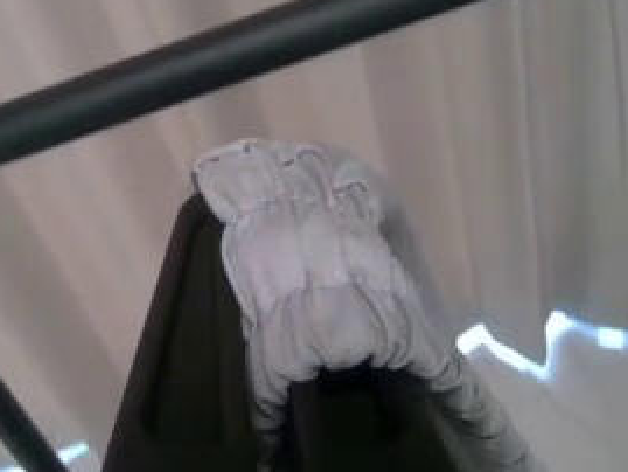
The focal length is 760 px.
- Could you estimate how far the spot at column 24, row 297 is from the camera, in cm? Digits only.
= 120.0
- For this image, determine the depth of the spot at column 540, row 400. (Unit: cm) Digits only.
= 147.7
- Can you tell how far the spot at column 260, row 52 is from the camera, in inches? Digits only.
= 9.5
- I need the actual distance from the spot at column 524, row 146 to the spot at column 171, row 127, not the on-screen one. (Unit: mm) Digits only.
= 549
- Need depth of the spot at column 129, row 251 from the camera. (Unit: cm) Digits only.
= 121.9
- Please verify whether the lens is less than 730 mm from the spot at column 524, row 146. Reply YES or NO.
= NO
